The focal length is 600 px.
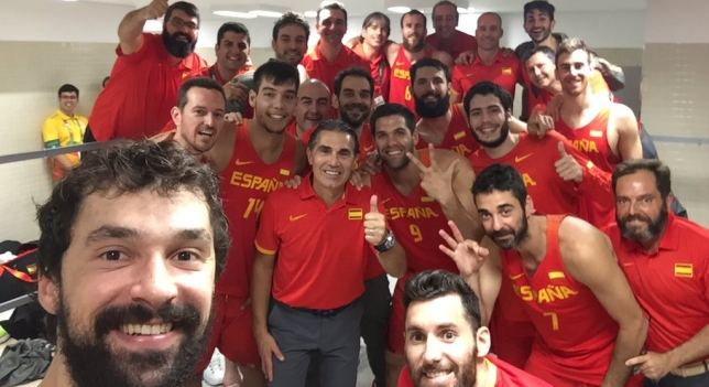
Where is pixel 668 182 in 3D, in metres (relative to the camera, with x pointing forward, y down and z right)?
(2.58, -0.05, 1.35)

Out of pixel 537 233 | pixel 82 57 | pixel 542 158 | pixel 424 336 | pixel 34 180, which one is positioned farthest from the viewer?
pixel 82 57

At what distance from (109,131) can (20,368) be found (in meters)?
1.62

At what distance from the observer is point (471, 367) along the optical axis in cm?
202

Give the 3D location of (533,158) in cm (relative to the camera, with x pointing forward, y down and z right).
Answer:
(309, -18, 92)

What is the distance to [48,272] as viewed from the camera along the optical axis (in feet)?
3.80

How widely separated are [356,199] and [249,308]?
828 millimetres

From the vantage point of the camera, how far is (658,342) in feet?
8.32

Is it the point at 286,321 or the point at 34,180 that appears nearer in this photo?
the point at 286,321

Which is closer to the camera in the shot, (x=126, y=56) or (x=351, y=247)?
(x=351, y=247)

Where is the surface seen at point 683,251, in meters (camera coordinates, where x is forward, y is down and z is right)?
(2.49, 0.24, 1.36)

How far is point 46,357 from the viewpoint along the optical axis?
12.7ft

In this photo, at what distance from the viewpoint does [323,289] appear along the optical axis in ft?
9.14

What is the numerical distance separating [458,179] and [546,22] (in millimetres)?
2126

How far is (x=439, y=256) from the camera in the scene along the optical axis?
3.15m

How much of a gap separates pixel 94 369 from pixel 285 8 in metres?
8.31

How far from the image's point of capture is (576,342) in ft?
8.54

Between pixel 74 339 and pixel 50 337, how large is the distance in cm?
20

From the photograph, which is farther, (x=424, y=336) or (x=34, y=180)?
(x=34, y=180)

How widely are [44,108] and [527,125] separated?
5.70 metres

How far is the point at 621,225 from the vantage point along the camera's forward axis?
101 inches

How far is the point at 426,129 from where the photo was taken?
12.2 feet

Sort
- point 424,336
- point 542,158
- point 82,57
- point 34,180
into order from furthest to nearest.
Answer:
point 82,57
point 34,180
point 542,158
point 424,336
